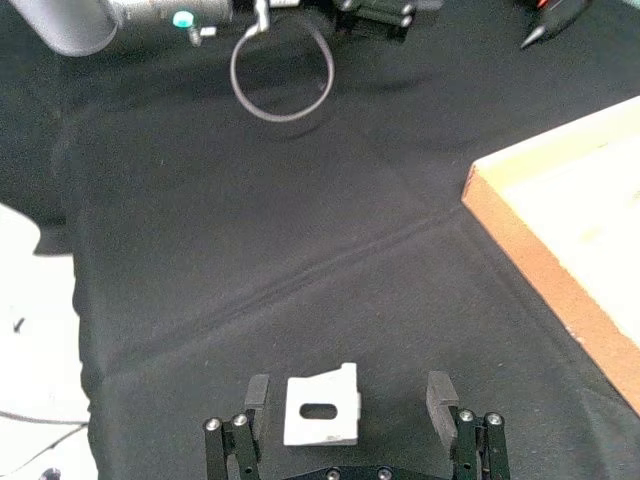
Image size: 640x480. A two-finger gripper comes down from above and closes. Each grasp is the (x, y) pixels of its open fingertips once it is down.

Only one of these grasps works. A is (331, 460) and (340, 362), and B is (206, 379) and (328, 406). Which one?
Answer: A

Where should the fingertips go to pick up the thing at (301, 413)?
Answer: [[268, 400], [402, 423]]

